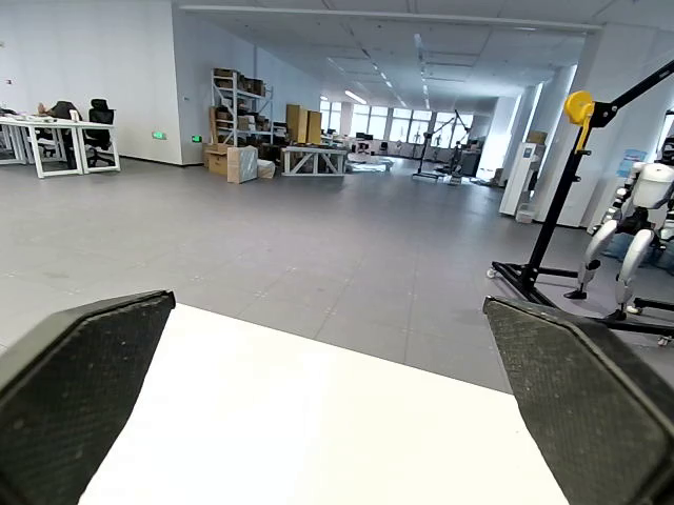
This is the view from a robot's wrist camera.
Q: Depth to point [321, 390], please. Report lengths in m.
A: Roughly 0.423 m.
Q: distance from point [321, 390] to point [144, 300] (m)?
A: Roughly 0.370 m in a straight line.
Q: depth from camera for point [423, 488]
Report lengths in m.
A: The depth is 0.320 m.
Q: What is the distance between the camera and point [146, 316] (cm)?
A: It's 8.3 cm away.
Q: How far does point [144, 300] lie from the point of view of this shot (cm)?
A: The depth is 8.4 cm.
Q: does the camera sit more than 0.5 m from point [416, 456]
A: No
